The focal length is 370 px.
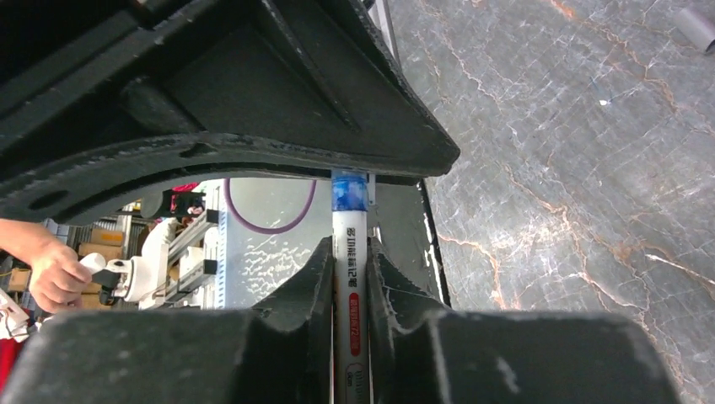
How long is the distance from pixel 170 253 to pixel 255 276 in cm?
42.9

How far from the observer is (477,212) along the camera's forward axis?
0.317 m

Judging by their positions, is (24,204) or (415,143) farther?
(415,143)

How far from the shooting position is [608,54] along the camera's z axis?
0.261 metres

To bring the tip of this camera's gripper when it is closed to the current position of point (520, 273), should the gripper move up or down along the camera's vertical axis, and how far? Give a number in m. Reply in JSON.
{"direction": "down", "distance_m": 0.037}

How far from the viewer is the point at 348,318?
11.1cm

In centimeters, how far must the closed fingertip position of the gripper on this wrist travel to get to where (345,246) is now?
3.4

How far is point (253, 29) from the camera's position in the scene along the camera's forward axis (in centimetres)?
10.1

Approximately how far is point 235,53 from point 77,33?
0.115 feet

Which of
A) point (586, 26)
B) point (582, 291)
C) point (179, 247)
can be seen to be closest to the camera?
point (582, 291)

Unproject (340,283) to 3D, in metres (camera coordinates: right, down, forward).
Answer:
(-0.005, 0.025, 0.113)

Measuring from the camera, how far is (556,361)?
3.1 cm

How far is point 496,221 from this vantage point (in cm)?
30.2

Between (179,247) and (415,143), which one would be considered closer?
(415,143)

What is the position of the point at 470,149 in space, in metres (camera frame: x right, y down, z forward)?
(0.106, -0.049, 0.334)

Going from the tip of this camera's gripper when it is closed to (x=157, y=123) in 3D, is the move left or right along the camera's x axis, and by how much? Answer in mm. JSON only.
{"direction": "left", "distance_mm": 44}

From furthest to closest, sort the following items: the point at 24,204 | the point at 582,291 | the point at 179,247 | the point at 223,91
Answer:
the point at 179,247
the point at 582,291
the point at 223,91
the point at 24,204

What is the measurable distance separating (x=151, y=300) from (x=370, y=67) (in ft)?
3.134

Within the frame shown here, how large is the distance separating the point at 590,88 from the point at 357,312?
0.260 meters

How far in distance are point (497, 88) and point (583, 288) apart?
181 mm

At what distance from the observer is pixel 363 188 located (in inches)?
4.73

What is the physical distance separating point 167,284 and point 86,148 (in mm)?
908

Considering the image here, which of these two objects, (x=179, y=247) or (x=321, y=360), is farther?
(x=179, y=247)

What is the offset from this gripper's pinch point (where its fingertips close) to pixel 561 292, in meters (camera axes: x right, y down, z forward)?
(0.147, 0.046, 0.106)

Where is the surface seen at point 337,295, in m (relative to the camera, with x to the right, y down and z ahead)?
(-0.006, 0.028, 0.112)

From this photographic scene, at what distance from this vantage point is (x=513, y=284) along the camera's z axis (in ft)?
0.922

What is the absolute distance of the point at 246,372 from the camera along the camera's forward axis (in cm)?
3.7
